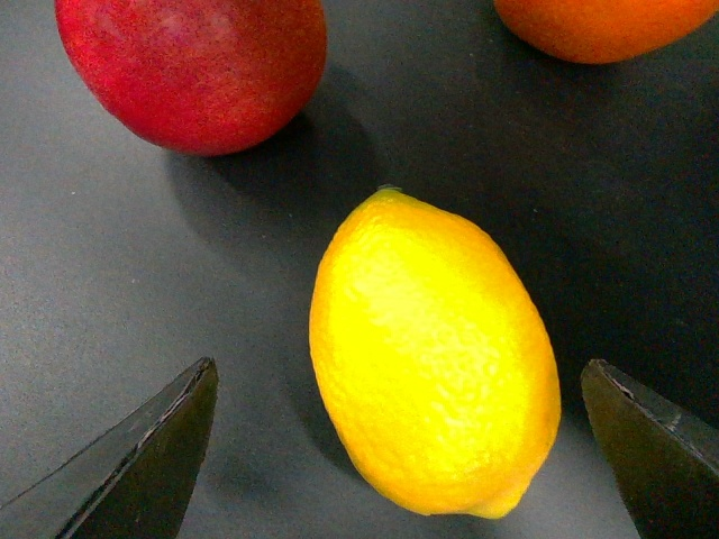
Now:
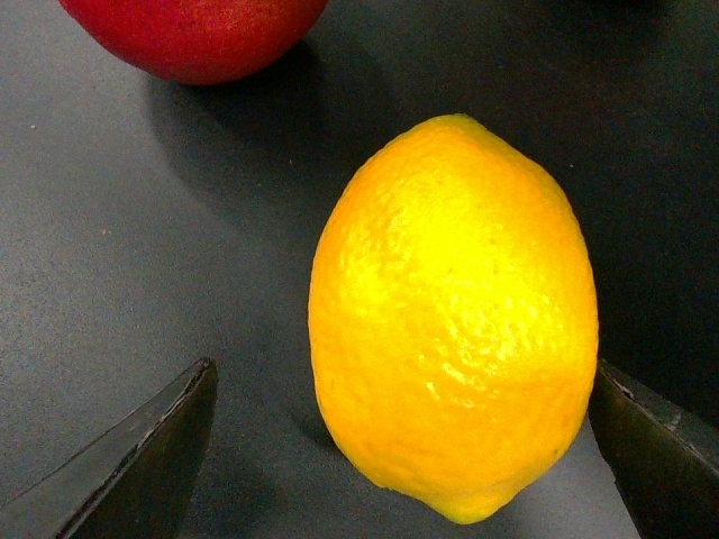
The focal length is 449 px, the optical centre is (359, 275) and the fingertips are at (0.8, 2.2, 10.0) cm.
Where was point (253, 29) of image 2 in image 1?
[254, 119]
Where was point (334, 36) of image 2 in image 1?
[327, 107]
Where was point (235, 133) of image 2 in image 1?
[242, 191]
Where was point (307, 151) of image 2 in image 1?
[304, 205]
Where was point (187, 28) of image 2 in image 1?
[201, 123]
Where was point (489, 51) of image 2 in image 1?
[460, 113]
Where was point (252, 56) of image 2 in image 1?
[254, 136]
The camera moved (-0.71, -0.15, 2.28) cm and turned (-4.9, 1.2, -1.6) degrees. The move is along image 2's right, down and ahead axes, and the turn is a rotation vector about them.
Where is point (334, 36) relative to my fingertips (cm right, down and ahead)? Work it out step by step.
Same point in image 1: (327, 107)
Lens distortion: small
With the camera's turn undone = (327, 107) rotated by (4.9, -1.2, 1.6) degrees = (322, 60)
Parallax in y = 60 - 36 = 24 px
Pixels from centre = 60 - 275 = -215 px
Depth = (focal length * move down - pixels from centre * move ahead) / parallax = (449 * (-0.15) - (-215) * 2.28) / 24 = (-67.35 - (-490.2)) / 24 = 422.85 / 24 = 17.6 cm
Right of the camera = (x - centre x) * depth / focal length = (334 - 359) * 17.6 / 449 = -1.0 cm
Down from the camera = (y - centre y) * depth / focal length = (36 - 275) * 17.6 / 449 = -9.4 cm
From the fingertips = (right, down, depth) - fingertips = (-1.0, -9.4, 17.6) - (0.8, 2.2, 10.0) = (-1.8, -11.6, 7.6) cm
Between the fingers? no
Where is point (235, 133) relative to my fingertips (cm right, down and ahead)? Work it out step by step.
Same point in image 1: (242, 191)
Lens distortion: small, but the shift is too small to rely on once the turn is undone
Estimated depth ≈ 16.0 cm
Right of the camera = (x - centre x) * depth / focal length = (235 - 359) * 16.0 / 449 = -4.4 cm
Down from the camera = (y - centre y) * depth / focal length = (133 - 275) * 16.0 / 449 = -5.1 cm
From the fingertips = (right, down, depth) - fingertips = (-4.4, -5.1, 16.0) - (0.8, 2.2, 10.0) = (-5.2, -7.3, 6.0) cm
Between the fingers? no
